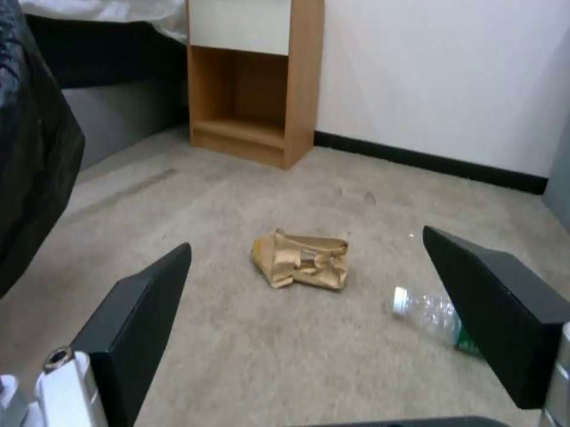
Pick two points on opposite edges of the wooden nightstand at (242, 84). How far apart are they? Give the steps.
True size: about 48.6 cm
Edge pixels: (189, 84), (319, 84)
Size in the image = 319 - 189 = 130 px
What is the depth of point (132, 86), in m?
1.02
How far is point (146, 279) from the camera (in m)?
0.10
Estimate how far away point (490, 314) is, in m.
0.09
